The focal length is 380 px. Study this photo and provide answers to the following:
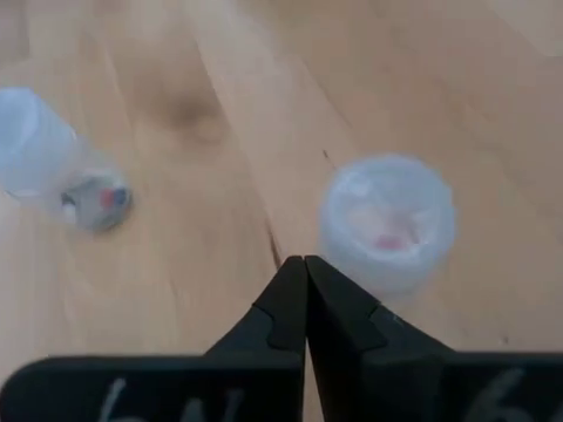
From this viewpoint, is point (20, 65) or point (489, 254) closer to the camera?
point (489, 254)

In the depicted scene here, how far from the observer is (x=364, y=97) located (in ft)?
0.584

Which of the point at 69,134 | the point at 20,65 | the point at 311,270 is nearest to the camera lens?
the point at 311,270

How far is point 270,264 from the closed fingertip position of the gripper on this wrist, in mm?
44

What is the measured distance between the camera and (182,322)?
147mm

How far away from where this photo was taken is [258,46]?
0.200 meters

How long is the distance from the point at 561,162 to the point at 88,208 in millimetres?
195

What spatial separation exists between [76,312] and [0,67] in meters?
0.169

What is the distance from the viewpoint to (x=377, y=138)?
168 mm

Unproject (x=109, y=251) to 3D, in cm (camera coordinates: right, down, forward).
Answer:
(-7.5, 1.8, 16.4)

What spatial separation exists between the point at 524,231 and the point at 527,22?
0.355 ft

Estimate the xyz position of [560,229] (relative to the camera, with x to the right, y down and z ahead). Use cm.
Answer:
(10.3, 0.7, 14.3)

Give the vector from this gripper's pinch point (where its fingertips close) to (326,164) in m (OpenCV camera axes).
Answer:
(0.012, -0.039, 0.057)

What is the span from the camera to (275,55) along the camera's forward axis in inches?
7.70

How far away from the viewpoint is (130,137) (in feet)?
0.613

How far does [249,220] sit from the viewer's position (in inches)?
6.31

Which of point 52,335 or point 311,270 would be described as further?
point 52,335

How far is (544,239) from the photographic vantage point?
0.142m

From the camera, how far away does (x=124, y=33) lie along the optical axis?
8.63 inches

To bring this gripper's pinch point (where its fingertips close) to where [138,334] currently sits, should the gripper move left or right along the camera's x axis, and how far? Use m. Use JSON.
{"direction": "left", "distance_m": 0.064}

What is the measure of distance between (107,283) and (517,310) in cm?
15.8

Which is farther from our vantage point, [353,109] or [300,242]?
[353,109]

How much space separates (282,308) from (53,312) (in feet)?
0.421

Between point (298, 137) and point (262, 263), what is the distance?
6.1cm

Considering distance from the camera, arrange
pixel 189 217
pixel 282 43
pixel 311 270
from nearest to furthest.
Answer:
pixel 311 270
pixel 189 217
pixel 282 43

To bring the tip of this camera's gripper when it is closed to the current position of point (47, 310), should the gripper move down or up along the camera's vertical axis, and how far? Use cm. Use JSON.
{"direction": "down", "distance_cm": 2.3}

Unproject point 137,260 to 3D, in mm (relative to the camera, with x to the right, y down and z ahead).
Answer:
(-62, 21, 160)
